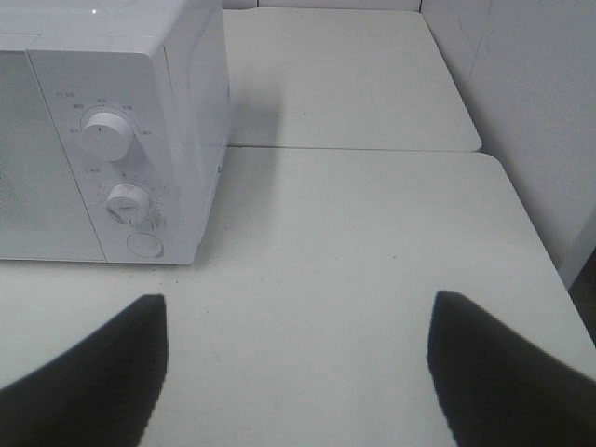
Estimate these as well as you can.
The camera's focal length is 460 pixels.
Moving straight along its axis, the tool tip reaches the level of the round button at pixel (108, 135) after 0.270 m.
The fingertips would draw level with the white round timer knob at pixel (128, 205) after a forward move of 0.296 m.
